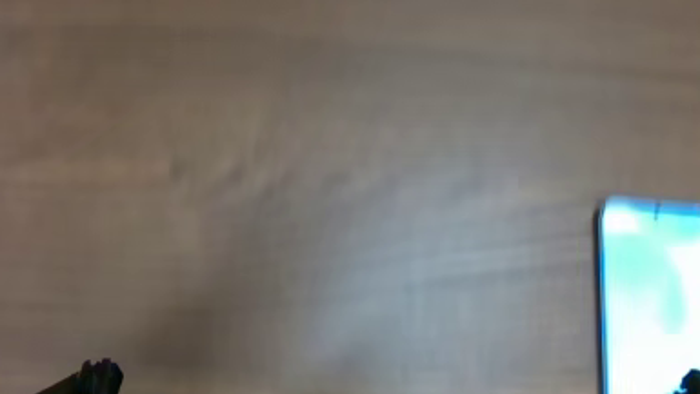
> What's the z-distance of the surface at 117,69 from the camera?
In camera coordinates, the surface at 117,69 has a depth of 0.368 meters.
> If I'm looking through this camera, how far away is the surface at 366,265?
From the lens, the surface at 366,265 is about 0.347 meters away.
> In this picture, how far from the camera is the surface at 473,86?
The range from the camera to the surface at 473,86 is 0.378 meters.
